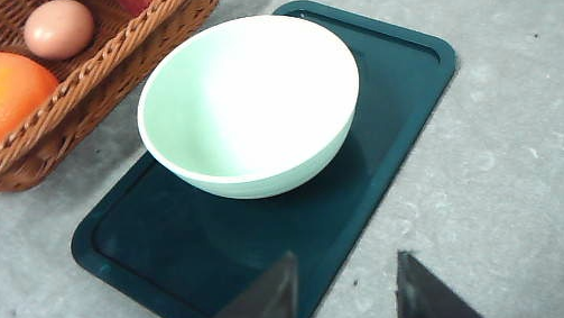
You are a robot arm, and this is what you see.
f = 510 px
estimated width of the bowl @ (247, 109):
131 mm
